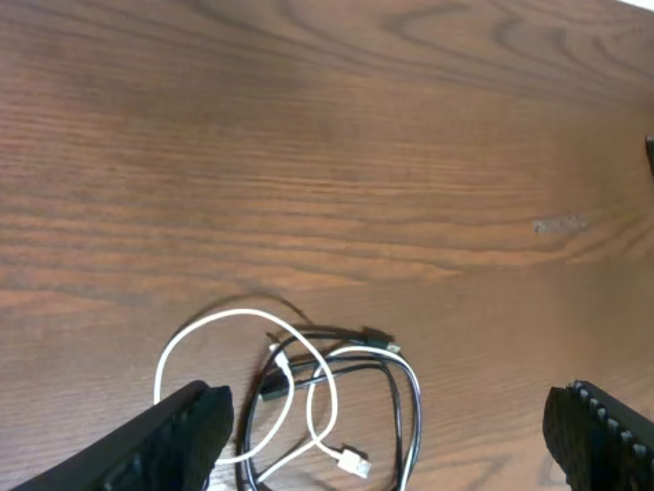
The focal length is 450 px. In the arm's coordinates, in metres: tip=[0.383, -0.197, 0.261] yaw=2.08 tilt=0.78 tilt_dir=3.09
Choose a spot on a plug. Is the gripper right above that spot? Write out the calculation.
Plug: at (354, 462)
Spot straight below the gripper: (219, 351)
Offset right in the image ~ 0.110 m
Offset up in the image ~ -0.089 m
Image right, in the arm's axes = (cos(yaw), sin(yaw)) = (cos(2.08), sin(2.08)) = (-0.487, 0.873)
Image up, in the arm's axes = (-sin(yaw), cos(yaw)) = (-0.873, -0.487)
Move = offset right * image right + offset up * image up = 0.110 * (-0.487, 0.873) + (-0.089) * (-0.873, -0.487) = (0.024, 0.139) m
Target = tip + move = (0.383, -0.197) + (0.024, 0.139) = (0.407, -0.058) m
Distance to move = sqrt(0.024**2 + 0.139**2) = 0.141 m
Lined up (within 0.02 m)? 0.141 >= 0.02, so no
